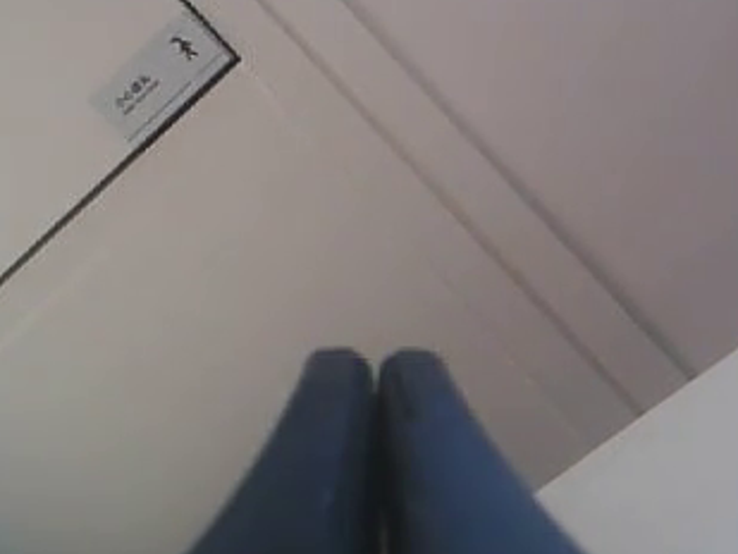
**Question:** Where along the depth axis is the surface at [223, 15], counting from the camera?
**Answer:** approximately 1120 millimetres

**Question:** Depth check: which is nearer the camera, the surface at [46, 108] or the surface at [641, 435]?
**Answer:** the surface at [641, 435]

**Question:** Please verify whether the lens is less than 500 millimetres from the surface at [483, 213].
**Answer:** no

**Question:** Depth reading at the surface at [27, 414]?
**Answer:** approximately 1306 millimetres

**Question:** The surface at [46, 108] is how far from the surface at [483, 213]?
**Answer:** approximately 449 millimetres

**Question:** is the surface at [662, 271] further away than 500 millimetres from cam
**Answer:** yes

**Question:** Please compute the straight-line distance between the surface at [662, 271] and the surface at [223, 15].
**Answer:** approximately 495 millimetres

**Question:** What distance separates the surface at [703, 280] from the camera?
**Answer:** approximately 1159 millimetres

